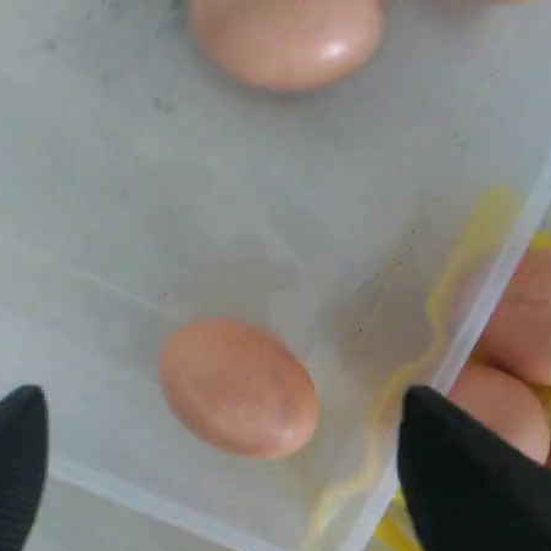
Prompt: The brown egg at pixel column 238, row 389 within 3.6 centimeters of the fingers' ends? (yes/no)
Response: No.

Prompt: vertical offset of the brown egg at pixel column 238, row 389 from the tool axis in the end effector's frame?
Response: Down by 3.4 centimeters.

